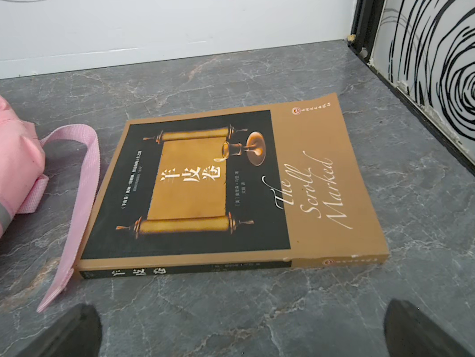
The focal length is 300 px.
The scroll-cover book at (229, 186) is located 6 inches from the end effector's fingertips.
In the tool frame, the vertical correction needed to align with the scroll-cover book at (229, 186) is 2 inches down.
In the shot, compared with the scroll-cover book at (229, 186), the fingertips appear lower.
